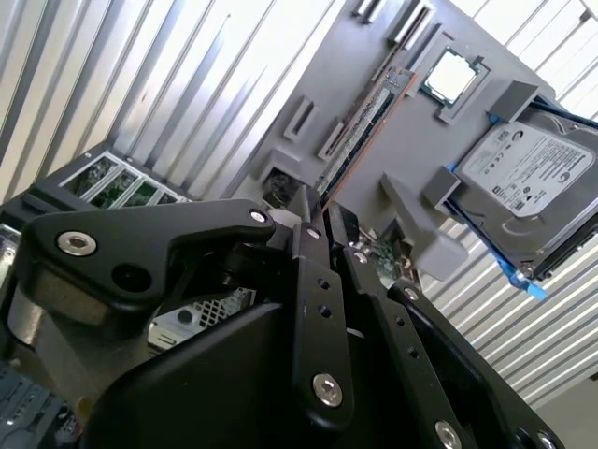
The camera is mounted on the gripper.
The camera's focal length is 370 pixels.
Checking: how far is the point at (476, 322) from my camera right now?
46.8 cm.
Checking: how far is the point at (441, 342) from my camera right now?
10.1 cm.
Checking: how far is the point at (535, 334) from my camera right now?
48.3 cm.
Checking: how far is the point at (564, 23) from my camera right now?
31.2 cm.
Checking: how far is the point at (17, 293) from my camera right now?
6.7 cm.
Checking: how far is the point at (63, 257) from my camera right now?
6.2 cm.
